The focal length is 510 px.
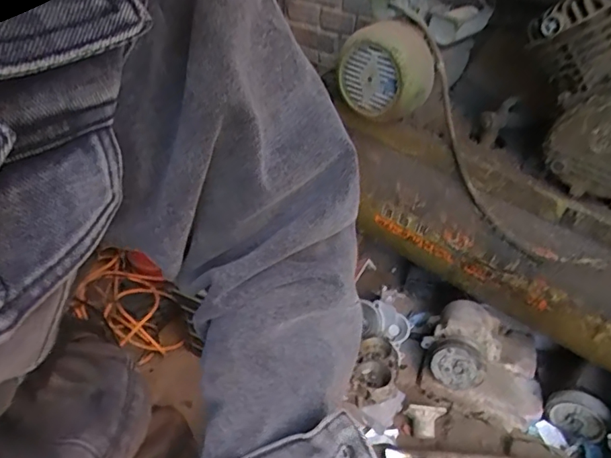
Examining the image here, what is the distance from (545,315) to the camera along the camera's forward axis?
3.038 feet

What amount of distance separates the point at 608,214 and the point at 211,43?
0.815 m

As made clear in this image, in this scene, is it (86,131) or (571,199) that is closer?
(86,131)

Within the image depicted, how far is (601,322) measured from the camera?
33.47 inches

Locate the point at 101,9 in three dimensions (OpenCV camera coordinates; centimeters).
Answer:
(-6.7, -7.2, 16.7)

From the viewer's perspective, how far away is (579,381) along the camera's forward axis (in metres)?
1.004

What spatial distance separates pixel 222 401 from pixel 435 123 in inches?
28.33

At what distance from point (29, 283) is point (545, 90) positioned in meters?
0.763

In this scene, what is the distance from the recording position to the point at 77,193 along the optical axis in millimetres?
182

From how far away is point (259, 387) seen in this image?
0.273 meters

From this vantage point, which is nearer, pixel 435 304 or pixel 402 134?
pixel 402 134

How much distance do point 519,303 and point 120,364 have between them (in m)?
0.752

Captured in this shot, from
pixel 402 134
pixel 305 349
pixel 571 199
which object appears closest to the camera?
pixel 305 349

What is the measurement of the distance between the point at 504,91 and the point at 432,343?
489 mm

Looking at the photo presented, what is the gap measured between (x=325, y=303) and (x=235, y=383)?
6.6 cm

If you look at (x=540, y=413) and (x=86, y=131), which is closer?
(x=86, y=131)

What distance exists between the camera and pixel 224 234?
28.5 centimetres

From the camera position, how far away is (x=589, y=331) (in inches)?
34.42

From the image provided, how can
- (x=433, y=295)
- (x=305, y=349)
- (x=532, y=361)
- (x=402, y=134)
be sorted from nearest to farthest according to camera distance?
(x=305, y=349) → (x=402, y=134) → (x=532, y=361) → (x=433, y=295)

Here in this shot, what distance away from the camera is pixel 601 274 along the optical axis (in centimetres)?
85.7

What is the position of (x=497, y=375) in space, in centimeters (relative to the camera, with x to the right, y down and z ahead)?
(40.0, 30.7, 107.0)

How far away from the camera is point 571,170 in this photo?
30.63 inches

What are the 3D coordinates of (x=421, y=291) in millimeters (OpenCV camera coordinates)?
(278, 150, 1232)
